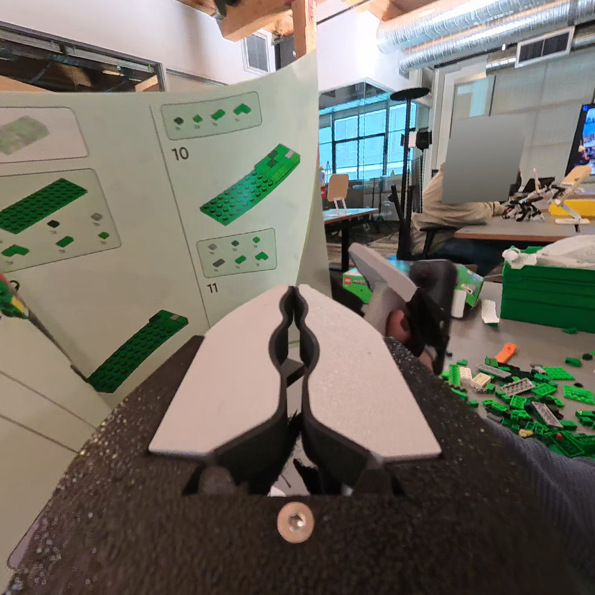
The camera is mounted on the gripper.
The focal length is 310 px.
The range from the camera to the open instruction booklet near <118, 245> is 15.7 cm.
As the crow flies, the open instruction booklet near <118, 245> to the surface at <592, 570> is 37.8 cm.
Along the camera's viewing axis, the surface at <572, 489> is 22.9 cm out.
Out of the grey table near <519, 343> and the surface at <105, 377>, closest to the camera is the surface at <105, 377>.
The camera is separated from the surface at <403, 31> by 434.8 cm.
